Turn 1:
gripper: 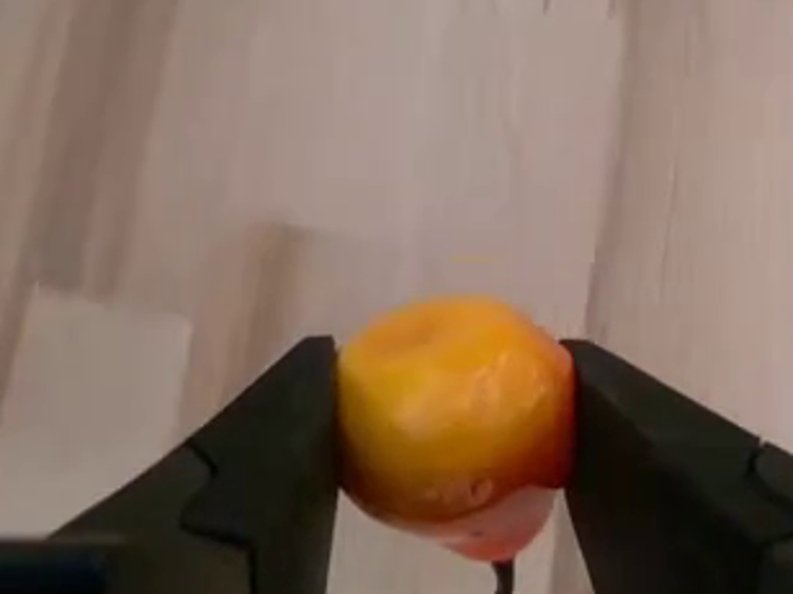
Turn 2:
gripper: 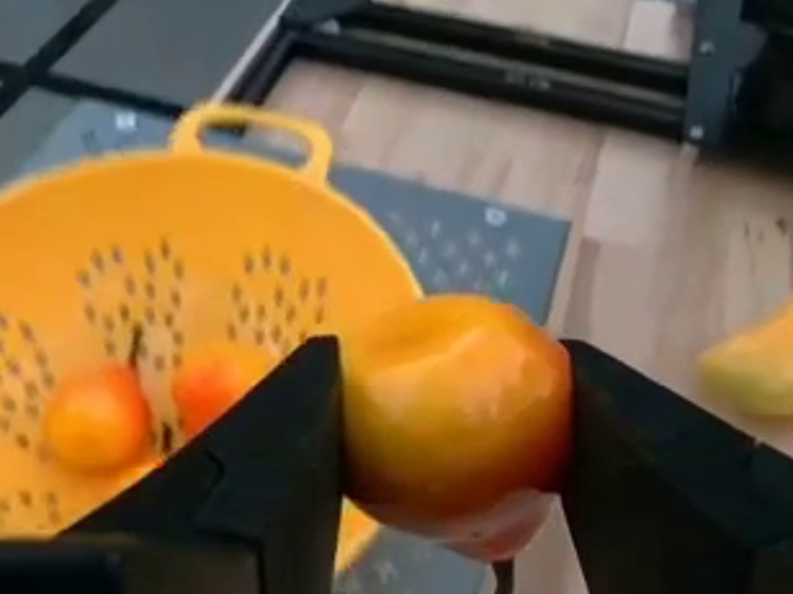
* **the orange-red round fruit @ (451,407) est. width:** 0.024 meters
